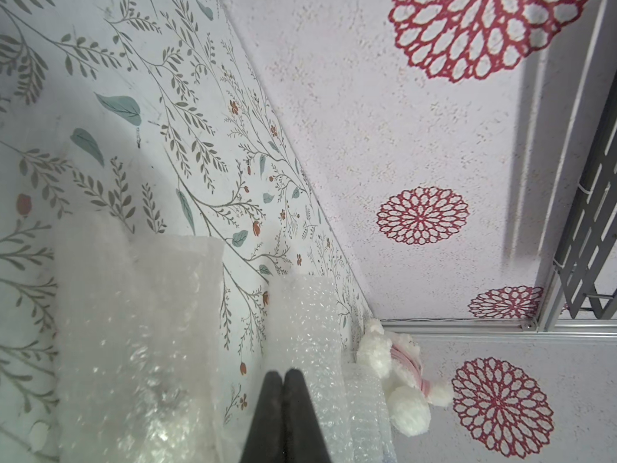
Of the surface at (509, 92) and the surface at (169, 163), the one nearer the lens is the surface at (169, 163).
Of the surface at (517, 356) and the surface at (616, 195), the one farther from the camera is the surface at (517, 356).
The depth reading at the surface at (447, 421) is 816 mm.
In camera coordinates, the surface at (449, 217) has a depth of 593 mm.
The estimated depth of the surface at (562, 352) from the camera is 811 mm.
